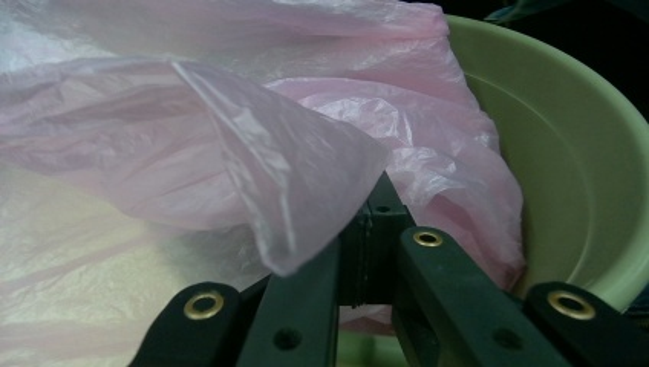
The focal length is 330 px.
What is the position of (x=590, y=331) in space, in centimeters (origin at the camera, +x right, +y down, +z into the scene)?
(4.1, 2.3, 5.0)

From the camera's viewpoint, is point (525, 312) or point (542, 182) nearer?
point (525, 312)

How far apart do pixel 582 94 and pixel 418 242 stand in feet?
0.495

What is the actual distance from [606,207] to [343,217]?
12.5cm

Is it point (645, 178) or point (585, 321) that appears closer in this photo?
point (585, 321)

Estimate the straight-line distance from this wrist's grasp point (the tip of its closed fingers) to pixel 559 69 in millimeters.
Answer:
143

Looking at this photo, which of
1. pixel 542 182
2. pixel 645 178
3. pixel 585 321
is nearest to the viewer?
pixel 585 321

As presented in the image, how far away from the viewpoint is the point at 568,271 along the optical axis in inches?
5.59

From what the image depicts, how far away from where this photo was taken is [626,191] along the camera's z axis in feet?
0.422

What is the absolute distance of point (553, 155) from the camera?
18.0cm

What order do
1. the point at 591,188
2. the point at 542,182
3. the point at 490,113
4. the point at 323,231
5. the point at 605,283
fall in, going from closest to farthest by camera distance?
1. the point at 323,231
2. the point at 605,283
3. the point at 591,188
4. the point at 542,182
5. the point at 490,113

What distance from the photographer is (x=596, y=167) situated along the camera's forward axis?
15.2 cm

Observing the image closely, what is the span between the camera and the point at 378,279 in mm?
83

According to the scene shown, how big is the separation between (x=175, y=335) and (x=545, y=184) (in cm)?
20.1

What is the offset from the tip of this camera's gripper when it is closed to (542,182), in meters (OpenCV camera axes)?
(0.114, -0.007, 0.074)

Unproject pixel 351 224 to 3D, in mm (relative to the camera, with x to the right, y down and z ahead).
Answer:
(7, 10, 81)

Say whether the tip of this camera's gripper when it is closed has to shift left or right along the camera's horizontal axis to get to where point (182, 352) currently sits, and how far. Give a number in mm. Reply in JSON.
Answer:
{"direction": "left", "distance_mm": 31}

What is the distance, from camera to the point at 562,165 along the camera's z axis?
0.569ft

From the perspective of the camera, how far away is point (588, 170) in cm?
15.6

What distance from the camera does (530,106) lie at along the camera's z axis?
0.625 feet

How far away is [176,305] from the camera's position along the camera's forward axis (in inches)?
2.22

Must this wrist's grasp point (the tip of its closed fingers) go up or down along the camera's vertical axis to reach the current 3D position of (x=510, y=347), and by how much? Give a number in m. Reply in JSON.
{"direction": "down", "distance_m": 0.017}

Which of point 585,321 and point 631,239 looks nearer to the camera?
point 585,321

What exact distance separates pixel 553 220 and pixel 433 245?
142 millimetres

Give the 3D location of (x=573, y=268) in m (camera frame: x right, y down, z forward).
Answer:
(0.106, 0.036, 0.140)

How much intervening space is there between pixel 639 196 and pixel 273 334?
0.472 ft
